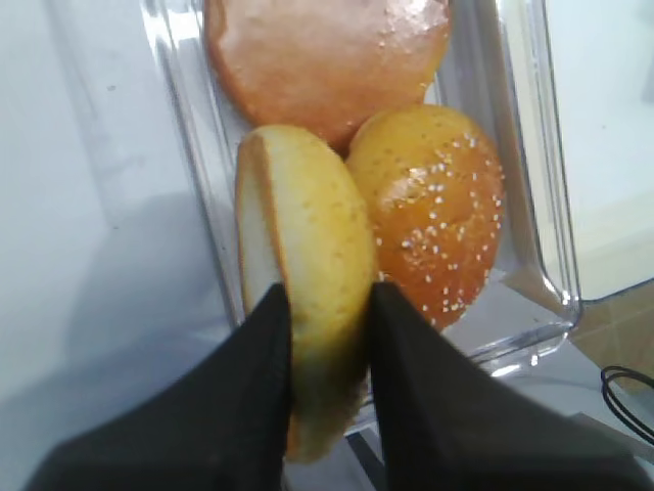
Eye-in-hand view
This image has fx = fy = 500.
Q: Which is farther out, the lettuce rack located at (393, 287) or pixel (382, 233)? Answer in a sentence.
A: No lettuce rack in view, so I can't say.
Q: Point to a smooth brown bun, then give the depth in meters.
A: (327, 50), 0.183 m
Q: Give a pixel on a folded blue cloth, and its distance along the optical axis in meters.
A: This photo doesn't show any folded blue cloth.
